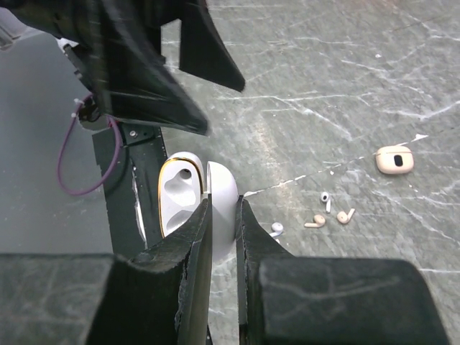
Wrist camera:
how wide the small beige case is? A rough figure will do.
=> 0.05 meters
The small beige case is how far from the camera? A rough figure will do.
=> 0.43 meters
